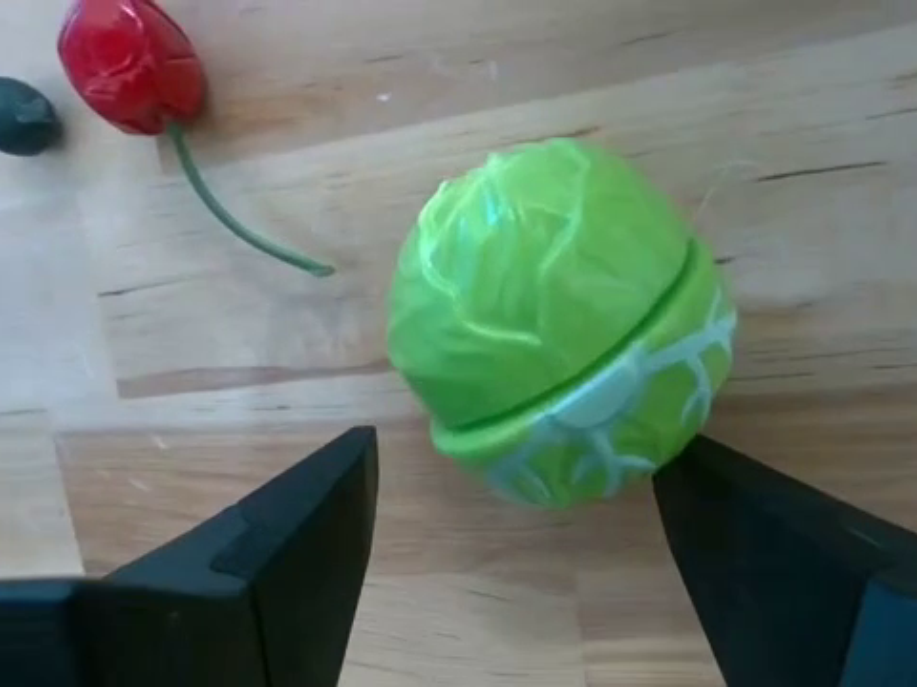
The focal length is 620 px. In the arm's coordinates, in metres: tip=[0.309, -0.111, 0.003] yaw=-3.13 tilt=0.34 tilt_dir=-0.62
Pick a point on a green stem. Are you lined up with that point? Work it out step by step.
Green stem: pixel (213, 201)
Where the gripper would land: (520, 451)
Gap right in the picture ≈ -0.064 m
Gap up in the picture ≈ 0.044 m
Picture right, in the arm's axes = (cos(yaw), sin(yaw)) = (cos(-3.13), sin(-3.13)) = (-1.000, -0.012)
Picture up, in the arm's axes = (-sin(yaw), cos(yaw)) = (0.012, -1.000)
Move = gap right · picture right + gap up · picture up = -0.064 · (-1.000, -0.012) + 0.044 · (0.012, -1.000) = (0.065, -0.043) m
Target = tip + move = (0.309, -0.111) + (0.065, -0.043) = (0.374, -0.154) m
Length of the move = √(0.065² + (-0.043)²) = 0.078 m
Lined up (within 0.02 m)? 0.078 ≥ 0.02, so no
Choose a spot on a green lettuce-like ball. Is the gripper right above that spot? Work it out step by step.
Green lettuce-like ball: pixel (556, 325)
Where the gripper would land: (520, 451)
Gap right in the picture ≈ 0.009 m
Gap up in the picture ≈ 0.026 m
Picture right, in the arm's axes = (cos(yaw), sin(yaw)) = (cos(-3.13), sin(-3.13)) = (-1.000, -0.012)
Picture up, in the arm's axes = (-sin(yaw), cos(yaw)) = (0.012, -1.000)
Move = gap right · picture right + gap up · picture up = 0.009 · (-1.000, -0.012) + 0.026 · (0.012, -1.000) = (-0.009, -0.026) m
Target = tip + move = (0.309, -0.111) + (-0.009, -0.026) = (0.300, -0.137) m
Length of the move = √((-0.009)² + (-0.026)²) = 0.028 m
Lined up (within 0.02 m)? 0.028 ≥ 0.02, so no
